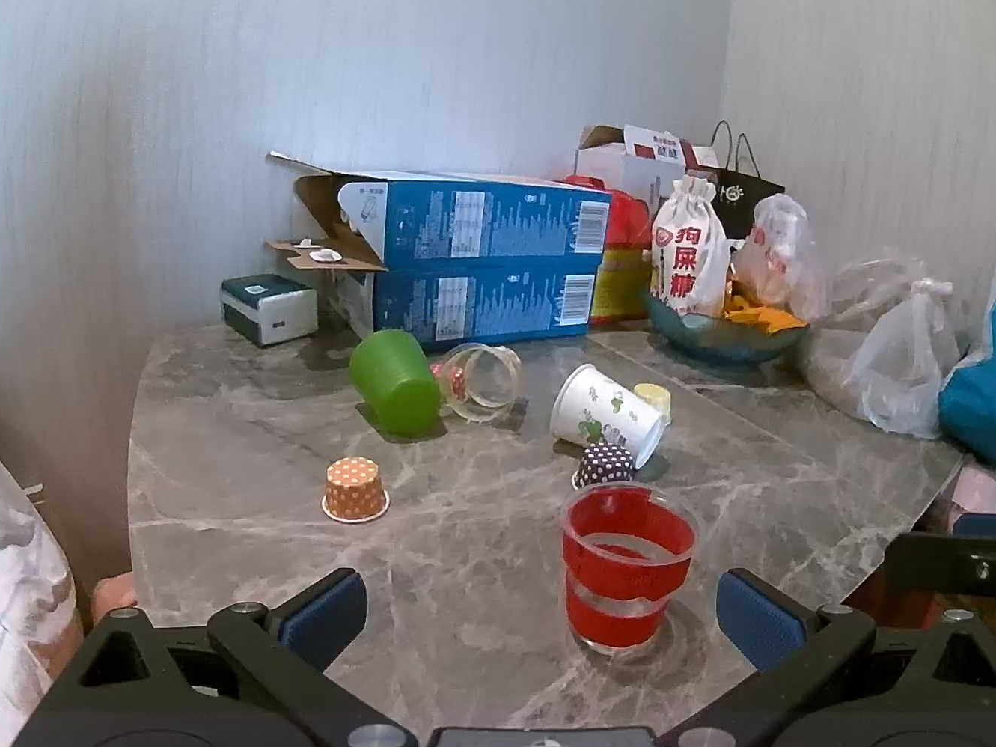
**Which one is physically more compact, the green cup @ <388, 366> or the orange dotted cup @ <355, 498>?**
the orange dotted cup

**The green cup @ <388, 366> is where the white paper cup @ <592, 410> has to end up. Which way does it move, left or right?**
left

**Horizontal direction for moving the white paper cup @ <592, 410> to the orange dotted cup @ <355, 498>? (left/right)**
left

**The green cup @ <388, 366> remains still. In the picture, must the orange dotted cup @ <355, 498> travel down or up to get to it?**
up

